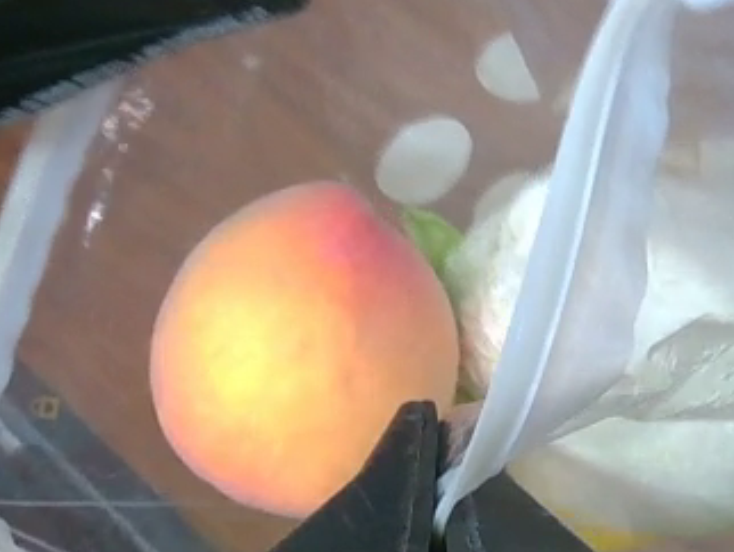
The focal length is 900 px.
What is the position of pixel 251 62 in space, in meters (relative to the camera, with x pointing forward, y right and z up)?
(0.484, -0.060, 0.112)

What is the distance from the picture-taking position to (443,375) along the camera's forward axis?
205 mm

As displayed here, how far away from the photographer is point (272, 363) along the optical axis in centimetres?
18.6

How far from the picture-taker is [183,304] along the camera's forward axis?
0.198 m

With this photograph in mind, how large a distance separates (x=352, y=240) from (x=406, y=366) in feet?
0.100

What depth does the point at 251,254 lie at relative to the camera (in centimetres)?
19.7

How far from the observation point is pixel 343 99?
1.507ft

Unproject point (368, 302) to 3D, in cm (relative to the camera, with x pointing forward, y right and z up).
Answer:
(19.5, 0.1, -0.6)

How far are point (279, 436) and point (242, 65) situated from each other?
1.104 ft

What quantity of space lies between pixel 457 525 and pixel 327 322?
0.101 meters

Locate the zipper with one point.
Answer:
(573, 220)

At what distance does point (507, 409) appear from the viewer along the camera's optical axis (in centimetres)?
10.7

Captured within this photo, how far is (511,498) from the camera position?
0.323ft

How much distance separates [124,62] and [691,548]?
0.300 metres

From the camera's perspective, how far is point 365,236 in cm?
20.5
